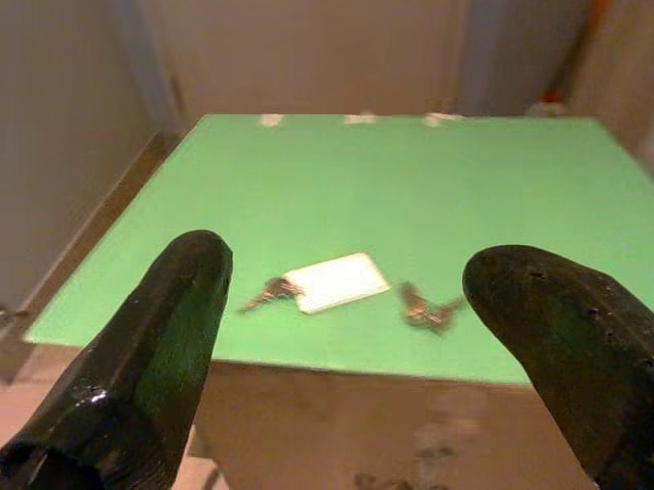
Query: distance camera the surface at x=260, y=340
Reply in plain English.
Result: I'd say 33 centimeters.
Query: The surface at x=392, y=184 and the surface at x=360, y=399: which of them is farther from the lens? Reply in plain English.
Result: That's the surface at x=392, y=184.
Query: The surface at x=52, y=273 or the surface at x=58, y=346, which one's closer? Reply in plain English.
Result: The surface at x=58, y=346, by the look of it.
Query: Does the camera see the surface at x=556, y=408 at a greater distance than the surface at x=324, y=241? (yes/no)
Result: No.
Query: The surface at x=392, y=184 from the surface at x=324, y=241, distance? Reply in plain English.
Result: ~13 centimeters
